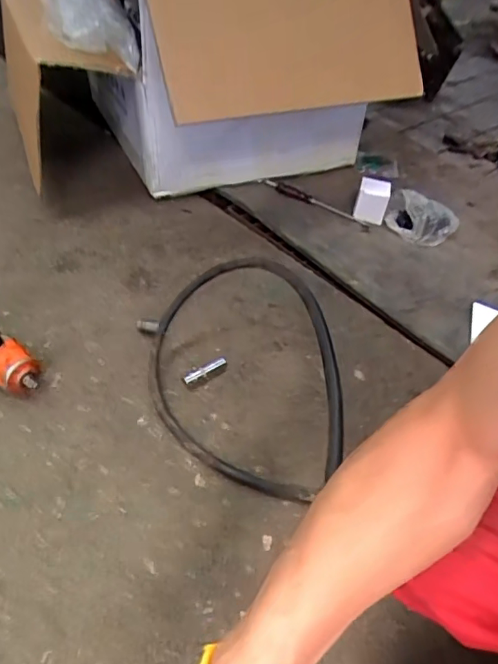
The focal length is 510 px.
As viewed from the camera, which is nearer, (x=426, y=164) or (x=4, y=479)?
(x=4, y=479)

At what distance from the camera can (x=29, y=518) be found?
26.61 inches

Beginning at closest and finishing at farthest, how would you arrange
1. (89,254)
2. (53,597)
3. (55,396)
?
(53,597), (55,396), (89,254)

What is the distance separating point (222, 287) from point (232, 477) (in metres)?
0.38

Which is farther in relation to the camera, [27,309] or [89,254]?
[89,254]

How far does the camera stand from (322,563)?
33.2 cm

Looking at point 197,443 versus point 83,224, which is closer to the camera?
point 197,443

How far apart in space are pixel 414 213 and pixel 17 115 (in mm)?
952

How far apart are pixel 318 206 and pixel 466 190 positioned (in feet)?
1.40

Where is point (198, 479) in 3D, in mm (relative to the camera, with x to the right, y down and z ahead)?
(-72, 211, 732)

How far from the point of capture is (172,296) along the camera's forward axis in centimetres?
99.9

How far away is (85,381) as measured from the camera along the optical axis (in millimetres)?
841

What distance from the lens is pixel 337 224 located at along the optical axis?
1.16 metres

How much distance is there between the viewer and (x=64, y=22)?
1.04m

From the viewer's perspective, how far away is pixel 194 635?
588 mm

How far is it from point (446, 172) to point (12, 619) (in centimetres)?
135.6

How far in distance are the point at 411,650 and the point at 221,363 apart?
482 mm

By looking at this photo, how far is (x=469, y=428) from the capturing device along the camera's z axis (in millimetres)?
343

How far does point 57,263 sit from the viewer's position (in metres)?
1.04

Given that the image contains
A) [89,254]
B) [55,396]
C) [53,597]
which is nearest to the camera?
[53,597]

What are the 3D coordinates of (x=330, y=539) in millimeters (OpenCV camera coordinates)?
(54, 138, 340)

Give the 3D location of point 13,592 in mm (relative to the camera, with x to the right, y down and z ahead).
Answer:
(-281, 312, 613)

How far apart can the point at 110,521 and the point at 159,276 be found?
1.707 feet
